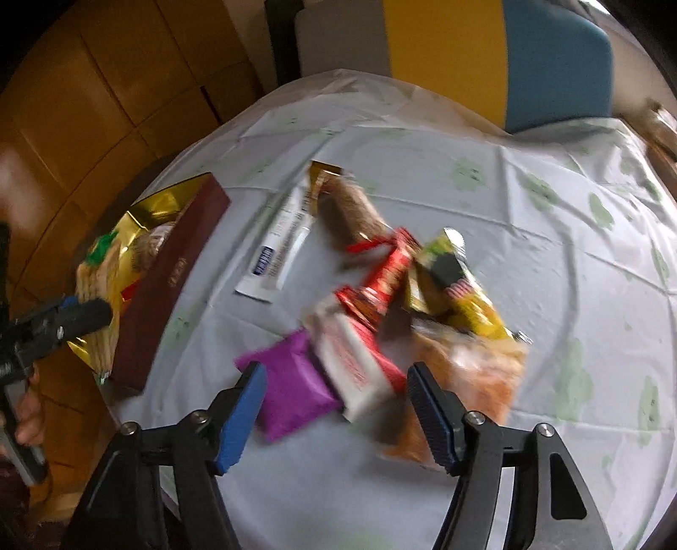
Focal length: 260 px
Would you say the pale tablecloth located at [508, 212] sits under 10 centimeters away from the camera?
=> No
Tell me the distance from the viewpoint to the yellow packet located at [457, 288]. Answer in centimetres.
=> Around 15.5 centimeters
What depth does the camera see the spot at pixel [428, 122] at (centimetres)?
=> Around 56.0 centimeters
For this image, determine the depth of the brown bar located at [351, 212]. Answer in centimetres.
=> Around 22.1 centimeters
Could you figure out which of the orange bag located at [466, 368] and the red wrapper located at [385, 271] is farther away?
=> The red wrapper
